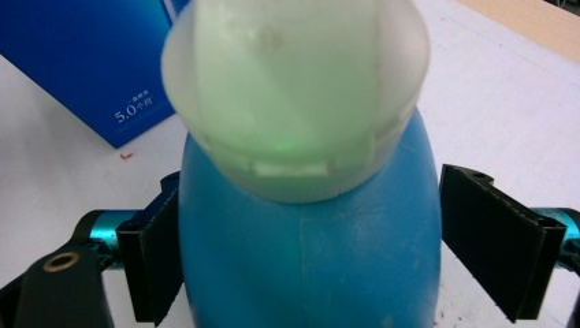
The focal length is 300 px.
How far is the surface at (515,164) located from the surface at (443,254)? 9.4cm
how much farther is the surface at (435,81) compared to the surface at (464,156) 3.5cm
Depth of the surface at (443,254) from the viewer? 19.9cm
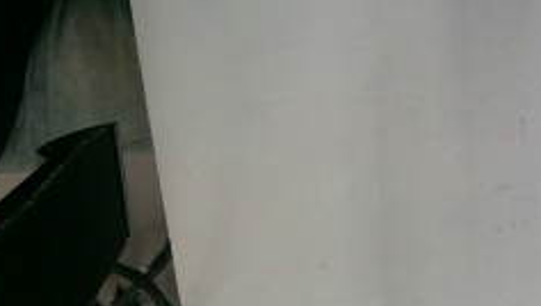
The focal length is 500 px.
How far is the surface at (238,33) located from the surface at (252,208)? 11.5cm
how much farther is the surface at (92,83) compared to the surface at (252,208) 10.1cm
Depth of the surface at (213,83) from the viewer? 31.9cm
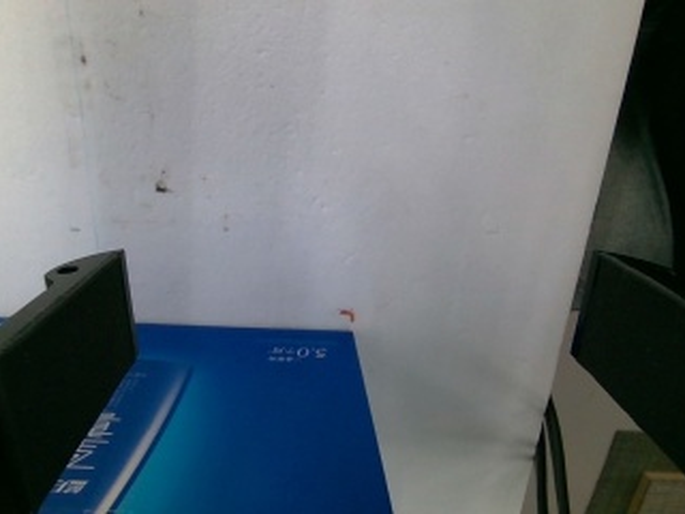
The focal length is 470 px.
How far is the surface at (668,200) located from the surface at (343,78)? 30.3cm
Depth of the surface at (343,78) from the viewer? 24.9cm
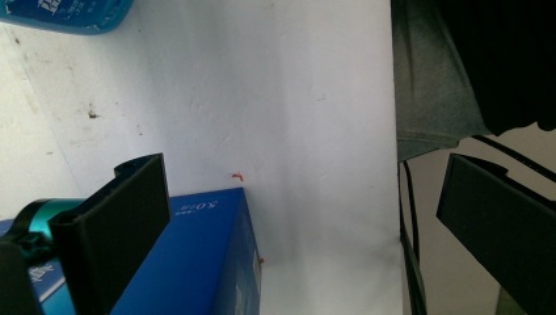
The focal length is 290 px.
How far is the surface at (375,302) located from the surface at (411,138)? 20.2cm
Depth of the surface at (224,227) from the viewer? 20.4cm
